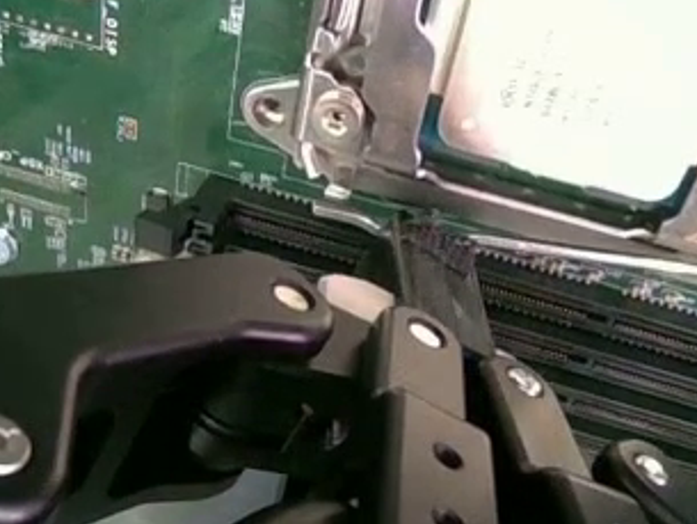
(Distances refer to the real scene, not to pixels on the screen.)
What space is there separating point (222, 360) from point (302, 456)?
19 millimetres

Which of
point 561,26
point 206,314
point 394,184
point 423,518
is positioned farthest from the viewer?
point 394,184

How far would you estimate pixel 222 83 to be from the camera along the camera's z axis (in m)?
0.155

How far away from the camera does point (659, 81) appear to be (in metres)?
0.131

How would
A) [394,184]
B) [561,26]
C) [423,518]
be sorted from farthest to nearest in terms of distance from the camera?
[394,184]
[561,26]
[423,518]

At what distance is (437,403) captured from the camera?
0.351 feet

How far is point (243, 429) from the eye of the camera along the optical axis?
0.114 meters

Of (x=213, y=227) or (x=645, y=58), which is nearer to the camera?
(x=645, y=58)

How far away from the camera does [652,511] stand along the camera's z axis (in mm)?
111

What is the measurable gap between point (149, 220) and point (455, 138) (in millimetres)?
52

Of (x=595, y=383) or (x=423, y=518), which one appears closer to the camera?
(x=423, y=518)

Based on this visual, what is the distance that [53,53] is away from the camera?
0.160 metres

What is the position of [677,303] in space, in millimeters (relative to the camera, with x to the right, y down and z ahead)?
(58, 7, 160)

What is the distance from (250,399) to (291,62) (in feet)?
0.206

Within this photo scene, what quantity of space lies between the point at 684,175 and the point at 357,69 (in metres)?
0.053

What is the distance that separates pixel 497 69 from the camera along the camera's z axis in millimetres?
135

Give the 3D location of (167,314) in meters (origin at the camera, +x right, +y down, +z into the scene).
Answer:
(-0.020, 0.006, 0.100)

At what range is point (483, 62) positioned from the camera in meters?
0.135

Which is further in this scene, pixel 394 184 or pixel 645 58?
pixel 394 184

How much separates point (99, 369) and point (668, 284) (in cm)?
10.6

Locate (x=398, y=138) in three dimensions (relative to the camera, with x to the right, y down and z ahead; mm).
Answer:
(8, -19, 145)

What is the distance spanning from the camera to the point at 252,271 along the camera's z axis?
0.117 m
